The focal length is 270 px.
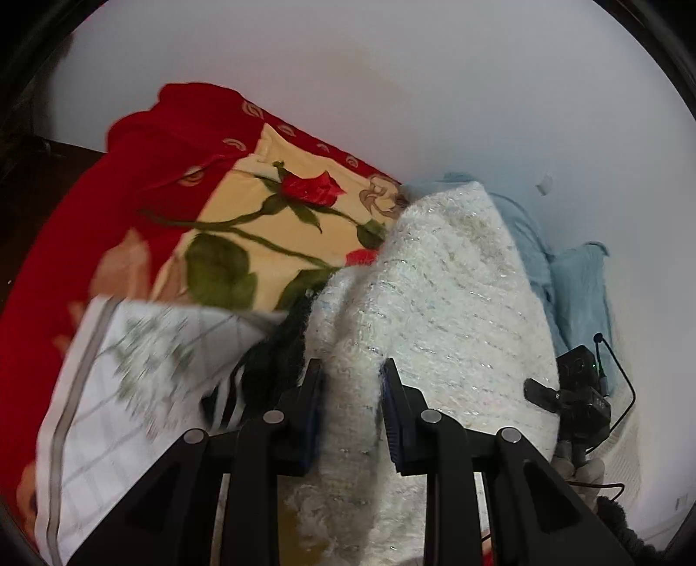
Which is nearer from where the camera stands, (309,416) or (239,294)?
(309,416)

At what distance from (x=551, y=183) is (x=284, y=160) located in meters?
0.944

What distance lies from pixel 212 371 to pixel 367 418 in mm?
292

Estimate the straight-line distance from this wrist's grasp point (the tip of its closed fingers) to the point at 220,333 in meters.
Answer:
0.279

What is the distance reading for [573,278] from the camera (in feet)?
1.958

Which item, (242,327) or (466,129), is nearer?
(242,327)

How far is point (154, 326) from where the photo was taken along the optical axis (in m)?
0.282

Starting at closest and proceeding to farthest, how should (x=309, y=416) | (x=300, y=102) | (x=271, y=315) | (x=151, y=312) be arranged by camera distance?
(x=309, y=416), (x=151, y=312), (x=271, y=315), (x=300, y=102)

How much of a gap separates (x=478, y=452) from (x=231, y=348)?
1.143ft

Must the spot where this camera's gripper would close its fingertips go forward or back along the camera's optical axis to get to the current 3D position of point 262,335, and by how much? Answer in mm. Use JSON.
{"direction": "forward", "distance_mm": 248}

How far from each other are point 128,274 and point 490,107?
937 mm

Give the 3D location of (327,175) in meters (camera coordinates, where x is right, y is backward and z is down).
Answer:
(-0.057, -0.642, -0.318)

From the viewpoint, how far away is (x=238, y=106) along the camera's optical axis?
21.03 inches

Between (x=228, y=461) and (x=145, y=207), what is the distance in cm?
45.1

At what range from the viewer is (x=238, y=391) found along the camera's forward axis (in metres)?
0.300

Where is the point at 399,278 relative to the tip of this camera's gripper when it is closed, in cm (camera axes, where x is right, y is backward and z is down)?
(2.7, -1.1, -4.5)

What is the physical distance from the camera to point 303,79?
527 mm

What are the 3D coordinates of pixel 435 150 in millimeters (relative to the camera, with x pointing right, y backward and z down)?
(271, -713, -461)

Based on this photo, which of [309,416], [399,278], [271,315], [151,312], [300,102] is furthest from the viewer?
[300,102]

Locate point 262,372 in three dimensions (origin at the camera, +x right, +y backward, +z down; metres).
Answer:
(-0.108, -0.306, 0.094)

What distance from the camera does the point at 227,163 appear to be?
466 mm

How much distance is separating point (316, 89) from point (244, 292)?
592 millimetres

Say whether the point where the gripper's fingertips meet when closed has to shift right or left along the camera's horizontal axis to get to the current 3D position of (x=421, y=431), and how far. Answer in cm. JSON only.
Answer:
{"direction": "right", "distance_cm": 2.3}

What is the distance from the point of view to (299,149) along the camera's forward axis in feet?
2.062

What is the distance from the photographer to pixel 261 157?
53.0 cm

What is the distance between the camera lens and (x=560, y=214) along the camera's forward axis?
827 mm

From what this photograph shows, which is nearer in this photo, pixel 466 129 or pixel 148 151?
pixel 148 151
